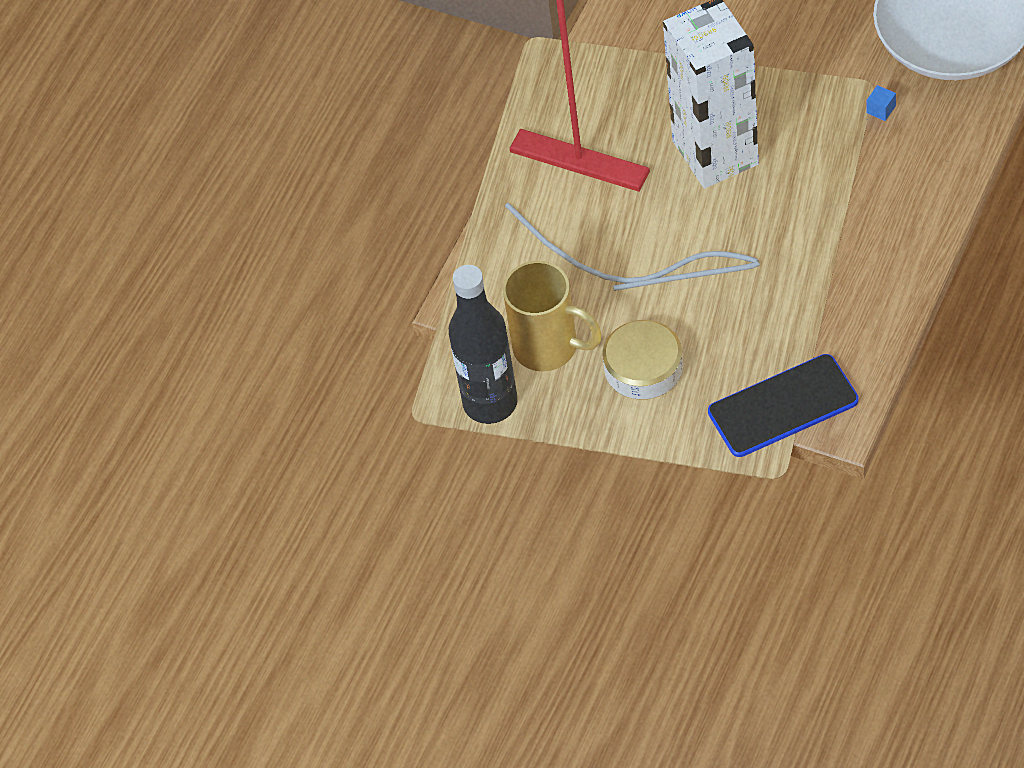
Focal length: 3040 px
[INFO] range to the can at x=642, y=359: 3.24 m
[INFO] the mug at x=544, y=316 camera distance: 3.20 m
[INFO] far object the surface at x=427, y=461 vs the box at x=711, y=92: the surface at x=427, y=461
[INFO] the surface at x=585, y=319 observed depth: 3.22 m
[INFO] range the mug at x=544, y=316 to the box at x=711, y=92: 0.31 m
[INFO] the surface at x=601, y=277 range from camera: 3.35 m
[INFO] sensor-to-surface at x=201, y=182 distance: 4.34 m
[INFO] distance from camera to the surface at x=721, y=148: 3.36 m
